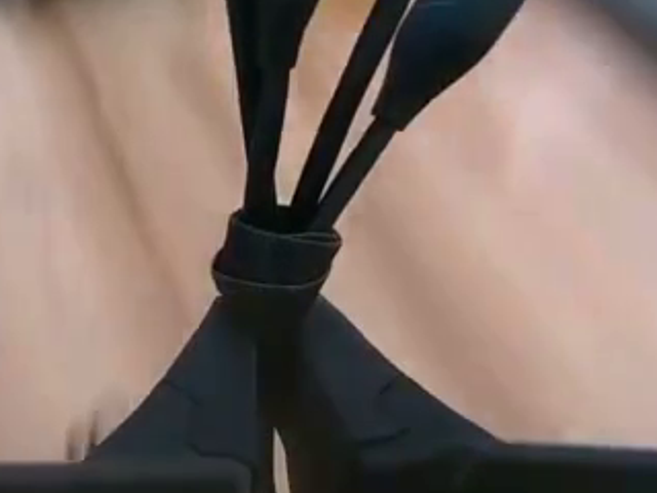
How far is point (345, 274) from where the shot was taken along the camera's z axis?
0.393 m

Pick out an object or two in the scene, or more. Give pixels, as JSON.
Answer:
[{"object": "band", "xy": [276, 255]}]

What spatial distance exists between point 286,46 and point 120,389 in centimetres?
28.8

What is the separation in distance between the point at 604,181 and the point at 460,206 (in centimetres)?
9.3

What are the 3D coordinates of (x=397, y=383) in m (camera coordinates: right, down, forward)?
(0.007, 0.015, 0.078)

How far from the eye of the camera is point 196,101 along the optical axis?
1.507 feet

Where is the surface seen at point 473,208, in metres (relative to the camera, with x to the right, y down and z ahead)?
(0.085, -0.024, 0.429)

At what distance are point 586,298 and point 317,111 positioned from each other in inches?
7.90

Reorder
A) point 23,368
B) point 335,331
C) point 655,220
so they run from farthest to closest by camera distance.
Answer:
point 655,220
point 23,368
point 335,331

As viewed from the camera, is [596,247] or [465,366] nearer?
[465,366]

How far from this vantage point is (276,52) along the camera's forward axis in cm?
9.0

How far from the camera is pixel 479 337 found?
380 mm

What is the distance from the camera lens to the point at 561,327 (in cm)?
38.9

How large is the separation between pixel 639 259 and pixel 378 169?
0.154 meters

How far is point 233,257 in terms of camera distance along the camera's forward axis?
3.76 inches

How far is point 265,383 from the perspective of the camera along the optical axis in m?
0.089

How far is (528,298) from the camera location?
15.62 inches

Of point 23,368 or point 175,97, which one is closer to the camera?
point 23,368
